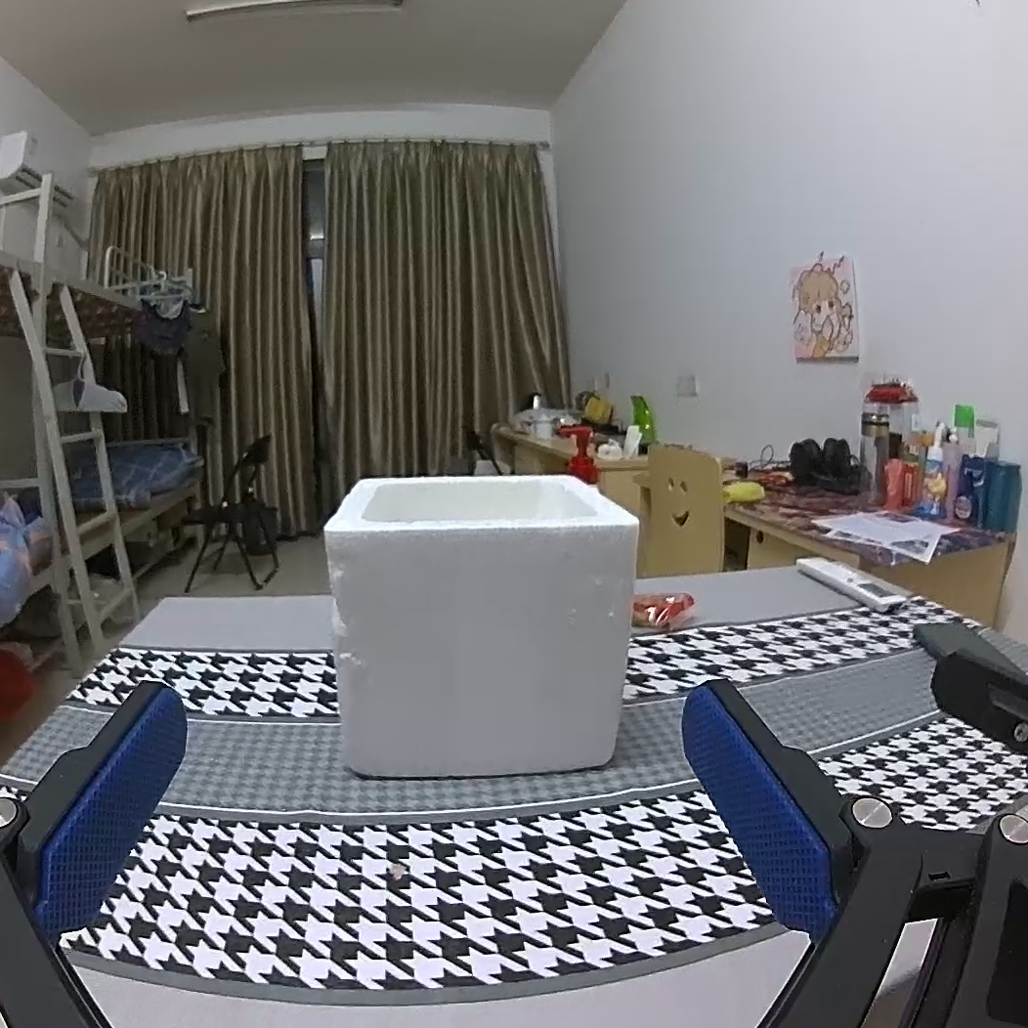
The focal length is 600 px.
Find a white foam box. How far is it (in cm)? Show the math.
Location: (483, 630)
Edge pixels: (332, 629), (630, 624)
Apparent span = √((630 - 332)² + (629 - 624)²) = 298 px
Real span ≈ 16.8 cm
Depth = focal length × real span / apparent span = 600 × 16.8 / 298 = 33.8 cm
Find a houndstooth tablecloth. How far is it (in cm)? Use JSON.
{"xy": [429, 884], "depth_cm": 25.5}
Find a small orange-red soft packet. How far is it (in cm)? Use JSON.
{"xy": [661, 608], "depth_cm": 56.1}
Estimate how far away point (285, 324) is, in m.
3.81
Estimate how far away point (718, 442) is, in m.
2.17
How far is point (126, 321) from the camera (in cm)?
292.6
